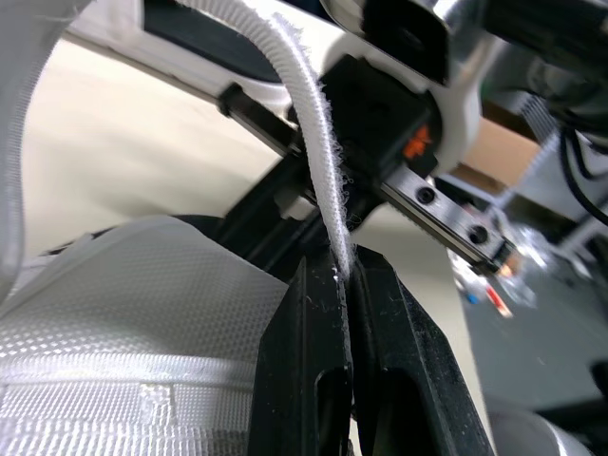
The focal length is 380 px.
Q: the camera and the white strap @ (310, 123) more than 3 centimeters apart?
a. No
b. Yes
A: b
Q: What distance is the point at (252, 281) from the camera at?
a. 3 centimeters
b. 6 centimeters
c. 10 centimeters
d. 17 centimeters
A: c
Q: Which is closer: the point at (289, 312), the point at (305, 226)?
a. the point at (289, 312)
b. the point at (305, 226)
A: a
